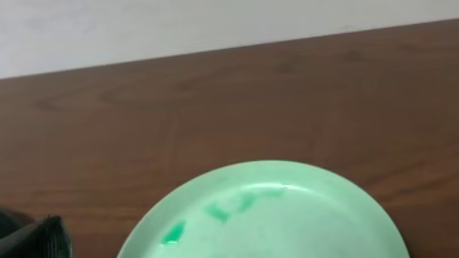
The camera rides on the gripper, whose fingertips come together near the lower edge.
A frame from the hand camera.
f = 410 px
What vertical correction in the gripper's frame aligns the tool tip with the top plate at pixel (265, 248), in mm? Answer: 143 down
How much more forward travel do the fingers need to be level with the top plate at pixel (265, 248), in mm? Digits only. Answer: 146
